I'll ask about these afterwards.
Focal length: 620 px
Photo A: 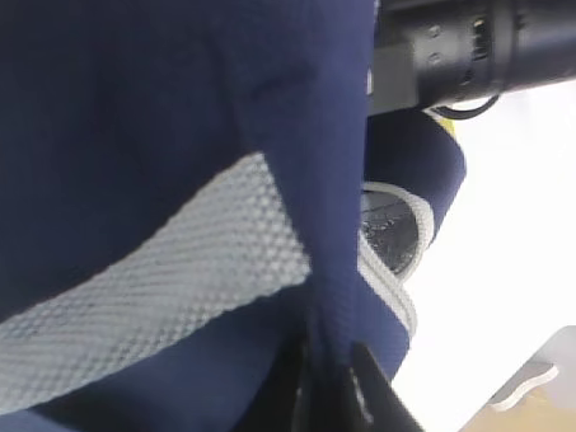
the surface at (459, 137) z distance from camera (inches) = 17.3
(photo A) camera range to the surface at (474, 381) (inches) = 16.6
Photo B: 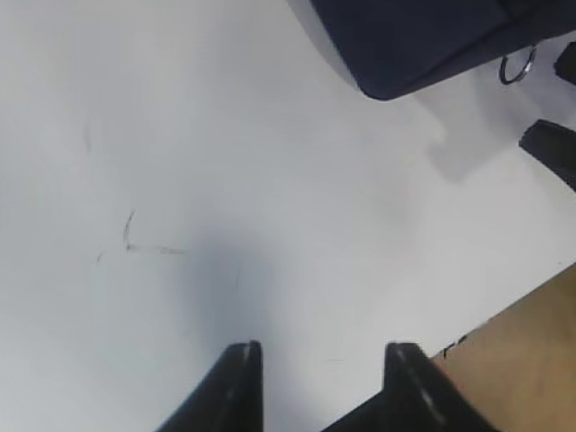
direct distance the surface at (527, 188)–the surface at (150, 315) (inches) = 10.3
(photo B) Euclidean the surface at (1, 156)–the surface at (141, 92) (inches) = 3.1
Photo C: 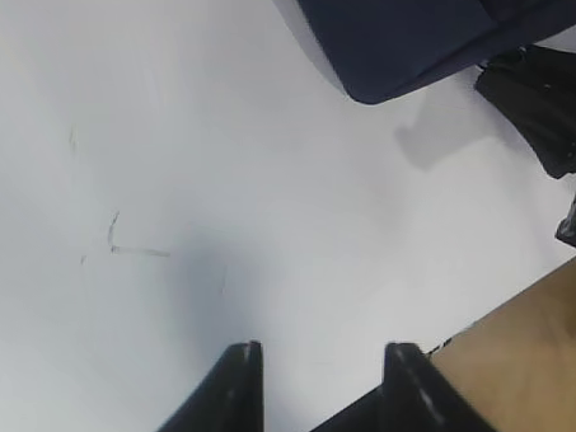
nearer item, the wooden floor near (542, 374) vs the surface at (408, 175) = surface at (408, 175)
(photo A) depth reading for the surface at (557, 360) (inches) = 56.0
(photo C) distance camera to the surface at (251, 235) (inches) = 14.4
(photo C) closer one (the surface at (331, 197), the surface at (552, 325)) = surface at (331, 197)
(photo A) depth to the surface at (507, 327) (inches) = 17.4
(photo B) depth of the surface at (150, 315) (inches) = 13.6
